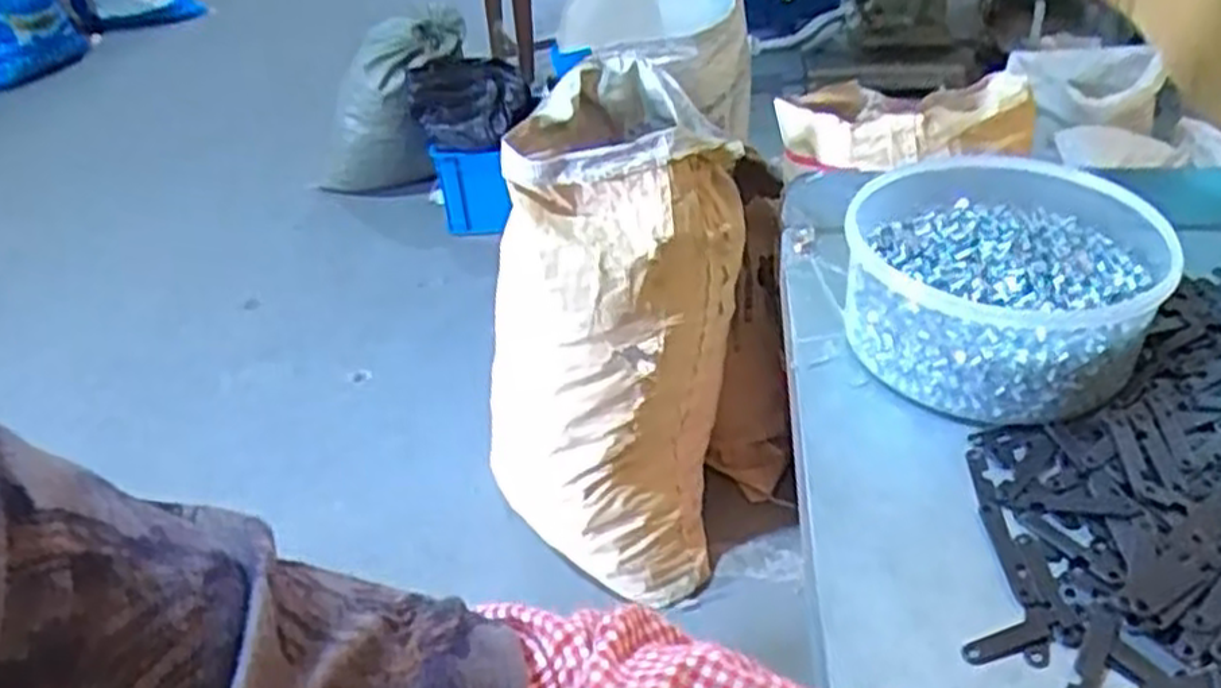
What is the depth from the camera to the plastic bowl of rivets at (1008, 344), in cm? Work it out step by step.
Opposite edges: (845, 281), (1180, 281)
Actual size across the line of sight ≈ 17.1 cm
Size in the image = 1180 − 845 = 335 px
Focal length ≈ 970 px
Distance from the camera = focal length × actual size / size in the image = 970 × 17.1 / 335 = 49.5 cm
